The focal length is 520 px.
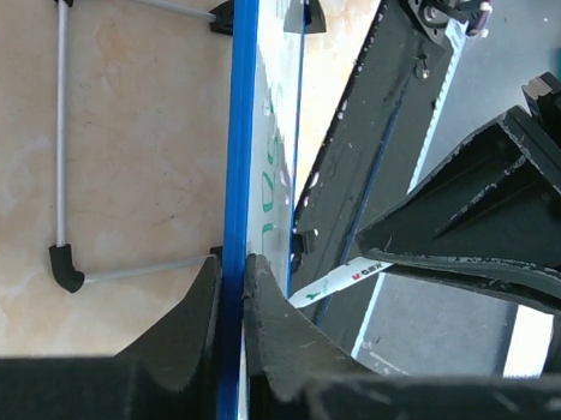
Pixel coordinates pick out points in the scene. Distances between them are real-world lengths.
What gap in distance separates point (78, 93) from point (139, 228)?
80 millimetres

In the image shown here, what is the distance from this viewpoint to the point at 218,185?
0.323 m

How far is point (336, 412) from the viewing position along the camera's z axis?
3.2cm

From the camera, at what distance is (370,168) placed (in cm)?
44.4

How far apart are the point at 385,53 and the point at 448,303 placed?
0.895 ft

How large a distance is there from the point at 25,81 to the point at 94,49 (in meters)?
0.040

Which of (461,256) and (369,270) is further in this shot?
(369,270)

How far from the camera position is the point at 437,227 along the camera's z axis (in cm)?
21.7

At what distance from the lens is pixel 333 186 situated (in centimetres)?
41.1

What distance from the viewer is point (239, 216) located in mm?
127

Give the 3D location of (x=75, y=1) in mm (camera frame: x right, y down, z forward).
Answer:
(-102, -103, 247)

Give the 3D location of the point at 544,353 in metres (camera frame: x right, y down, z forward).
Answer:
(0.376, 0.206, 0.779)

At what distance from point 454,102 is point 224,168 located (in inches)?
12.36

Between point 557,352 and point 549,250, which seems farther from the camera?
point 557,352

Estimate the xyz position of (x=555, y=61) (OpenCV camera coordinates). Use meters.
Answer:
(0.381, -0.207, 0.752)

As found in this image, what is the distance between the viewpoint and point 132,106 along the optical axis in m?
0.274

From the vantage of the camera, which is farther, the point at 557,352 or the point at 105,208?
the point at 557,352

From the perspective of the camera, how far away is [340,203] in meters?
0.419

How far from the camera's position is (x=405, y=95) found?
47.0 cm

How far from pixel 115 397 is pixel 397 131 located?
45.7 centimetres

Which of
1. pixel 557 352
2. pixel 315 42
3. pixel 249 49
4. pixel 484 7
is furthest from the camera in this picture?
pixel 557 352

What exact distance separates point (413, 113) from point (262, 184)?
0.368 metres

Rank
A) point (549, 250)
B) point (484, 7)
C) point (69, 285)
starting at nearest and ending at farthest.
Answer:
point (549, 250), point (69, 285), point (484, 7)
